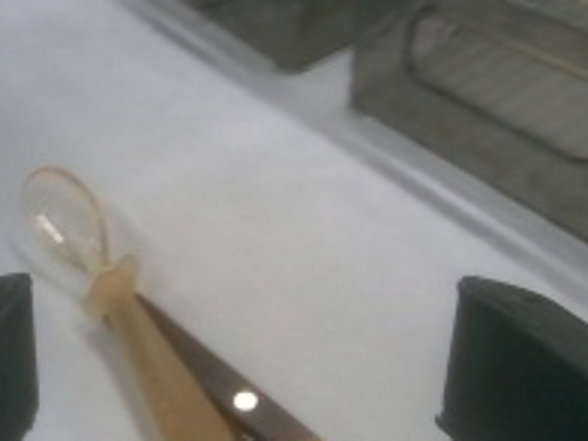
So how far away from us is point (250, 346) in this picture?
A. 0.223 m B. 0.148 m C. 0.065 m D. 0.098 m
A

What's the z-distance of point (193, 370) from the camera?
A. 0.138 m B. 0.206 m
B

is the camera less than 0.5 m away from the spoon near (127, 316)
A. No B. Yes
B

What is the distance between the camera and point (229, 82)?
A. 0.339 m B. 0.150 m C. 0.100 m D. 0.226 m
A

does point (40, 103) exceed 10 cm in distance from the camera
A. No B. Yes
B

